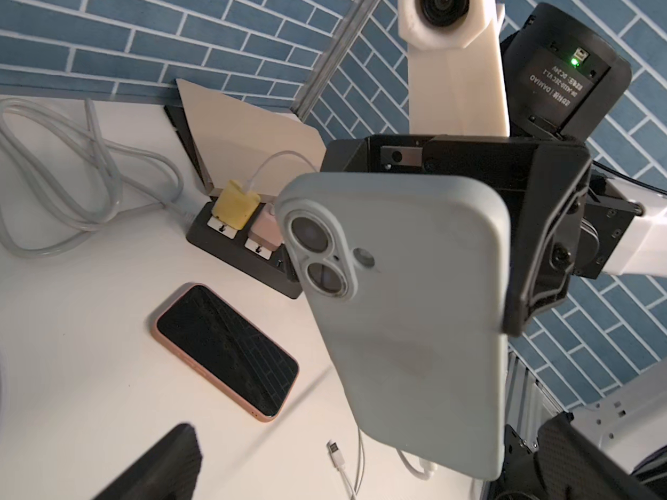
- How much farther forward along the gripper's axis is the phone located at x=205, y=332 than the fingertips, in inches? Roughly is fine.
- Depth-wise, along the approach, the phone located at x=205, y=332 lies in front of the fingers by 9 inches.
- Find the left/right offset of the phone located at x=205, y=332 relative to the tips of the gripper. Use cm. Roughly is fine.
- Measured left/right from the fingertips, the phone located at x=205, y=332 sits 17 centimetres left.
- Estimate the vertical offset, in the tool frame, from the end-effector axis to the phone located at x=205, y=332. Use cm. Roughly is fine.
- The up/down move of the end effector in its own frame that lines it up with the phone located at x=205, y=332 is 17 centimetres down.
